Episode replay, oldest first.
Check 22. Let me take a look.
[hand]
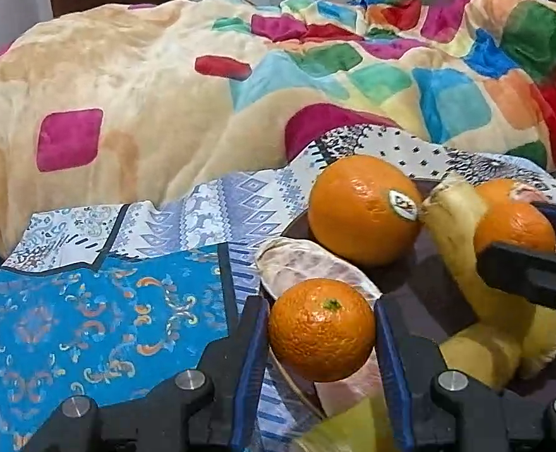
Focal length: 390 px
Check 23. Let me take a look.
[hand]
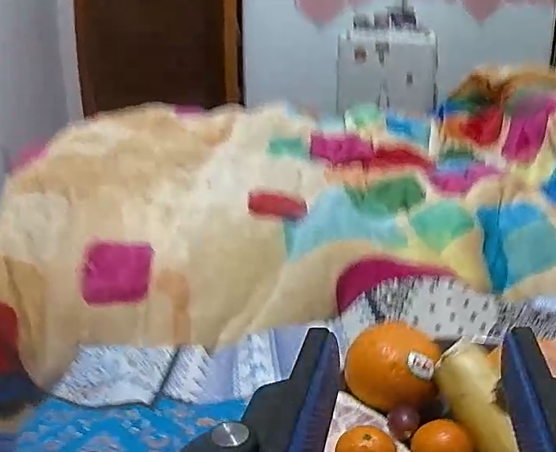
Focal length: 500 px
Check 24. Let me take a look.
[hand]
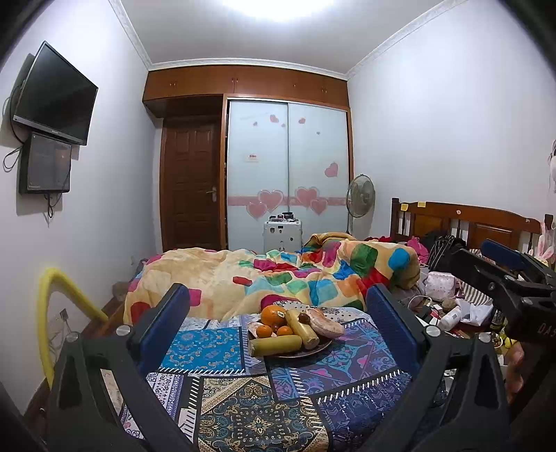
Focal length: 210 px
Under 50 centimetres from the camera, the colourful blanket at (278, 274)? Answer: No.
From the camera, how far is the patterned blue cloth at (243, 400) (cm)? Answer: 25.0
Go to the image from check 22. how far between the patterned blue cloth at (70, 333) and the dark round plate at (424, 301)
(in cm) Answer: 20.7
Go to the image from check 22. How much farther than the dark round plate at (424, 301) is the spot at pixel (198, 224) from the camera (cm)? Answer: 14.9
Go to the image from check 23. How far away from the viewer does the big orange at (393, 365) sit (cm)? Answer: 29.0
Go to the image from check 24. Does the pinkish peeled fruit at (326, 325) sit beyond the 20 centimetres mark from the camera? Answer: Yes.
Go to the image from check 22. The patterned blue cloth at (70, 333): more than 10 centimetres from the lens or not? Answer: Yes.
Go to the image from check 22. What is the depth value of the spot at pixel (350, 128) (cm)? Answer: 36.6
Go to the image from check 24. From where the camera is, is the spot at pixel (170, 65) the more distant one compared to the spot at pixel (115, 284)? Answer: Yes.
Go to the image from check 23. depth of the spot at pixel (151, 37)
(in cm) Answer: 244.4
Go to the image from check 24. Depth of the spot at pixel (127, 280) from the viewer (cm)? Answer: 164.4
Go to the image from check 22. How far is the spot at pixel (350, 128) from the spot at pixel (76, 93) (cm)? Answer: 36.0
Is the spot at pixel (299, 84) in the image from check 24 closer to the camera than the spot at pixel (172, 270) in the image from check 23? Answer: No.
